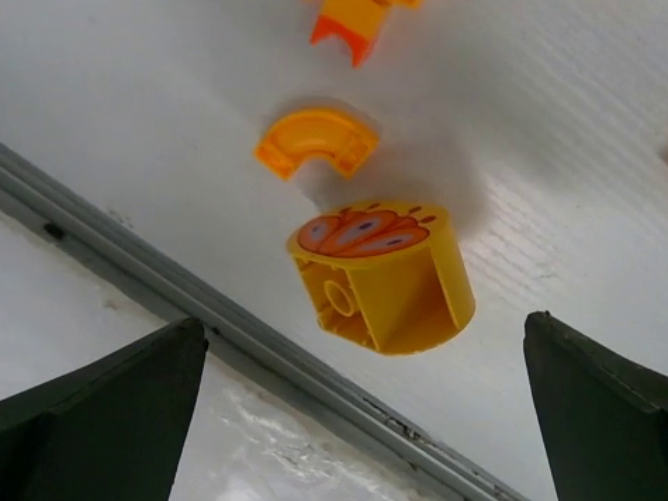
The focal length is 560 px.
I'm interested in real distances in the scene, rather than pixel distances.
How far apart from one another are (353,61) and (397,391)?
0.142m

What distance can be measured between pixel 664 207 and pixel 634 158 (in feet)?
0.066

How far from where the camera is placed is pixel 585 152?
169 millimetres

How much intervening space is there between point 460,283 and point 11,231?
20.5 cm

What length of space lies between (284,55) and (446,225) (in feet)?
0.255

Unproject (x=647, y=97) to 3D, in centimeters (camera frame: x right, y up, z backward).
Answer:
(9.3, 4.5, -15.6)

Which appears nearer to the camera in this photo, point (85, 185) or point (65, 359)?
point (85, 185)

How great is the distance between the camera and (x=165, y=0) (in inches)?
7.37

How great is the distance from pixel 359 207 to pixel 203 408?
0.143m

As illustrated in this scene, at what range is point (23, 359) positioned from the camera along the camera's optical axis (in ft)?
0.981

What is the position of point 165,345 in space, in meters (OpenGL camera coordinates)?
(-0.037, -0.021, -0.127)

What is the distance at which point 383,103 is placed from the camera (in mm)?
181

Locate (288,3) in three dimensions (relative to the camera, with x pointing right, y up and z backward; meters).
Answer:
(-0.014, 0.077, -0.175)

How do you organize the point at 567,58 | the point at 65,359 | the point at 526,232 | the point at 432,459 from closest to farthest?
the point at 567,58 < the point at 526,232 < the point at 432,459 < the point at 65,359

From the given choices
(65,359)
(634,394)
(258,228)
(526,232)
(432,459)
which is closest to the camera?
(634,394)

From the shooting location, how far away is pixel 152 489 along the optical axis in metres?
0.120

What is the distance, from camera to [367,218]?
0.184m

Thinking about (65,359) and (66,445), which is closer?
(66,445)

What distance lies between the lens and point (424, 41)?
168 mm

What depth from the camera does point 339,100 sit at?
18.5cm

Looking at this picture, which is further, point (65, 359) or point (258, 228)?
point (65, 359)

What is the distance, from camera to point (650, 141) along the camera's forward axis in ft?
0.530

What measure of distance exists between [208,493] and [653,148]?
0.913ft
